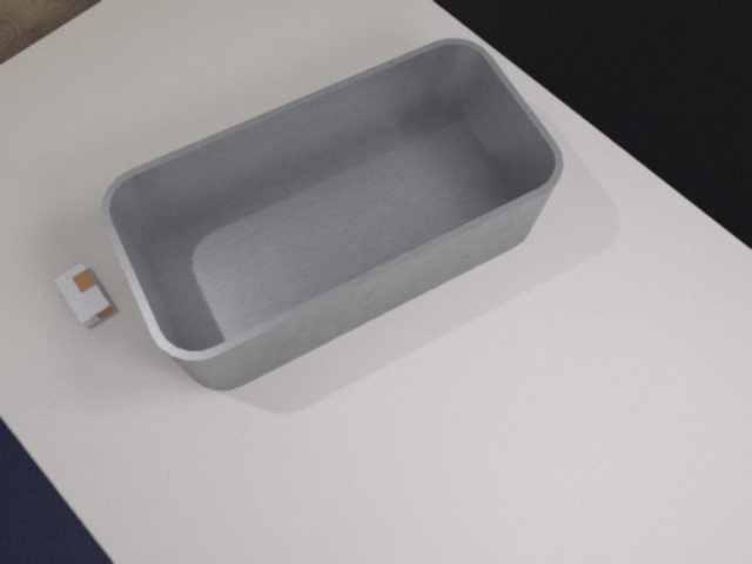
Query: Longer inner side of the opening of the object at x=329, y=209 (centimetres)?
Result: ~37.7 centimetres
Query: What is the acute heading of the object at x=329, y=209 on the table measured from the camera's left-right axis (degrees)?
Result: ~29°
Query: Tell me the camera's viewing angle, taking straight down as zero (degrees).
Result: ~22°
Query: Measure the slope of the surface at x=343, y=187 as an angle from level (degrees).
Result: ~0°
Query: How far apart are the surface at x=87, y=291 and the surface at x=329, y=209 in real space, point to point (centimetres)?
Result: ~25.3 centimetres
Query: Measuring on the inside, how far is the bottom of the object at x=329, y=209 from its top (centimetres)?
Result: ~10.6 centimetres
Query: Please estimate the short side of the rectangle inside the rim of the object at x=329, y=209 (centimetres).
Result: ~17.7 centimetres
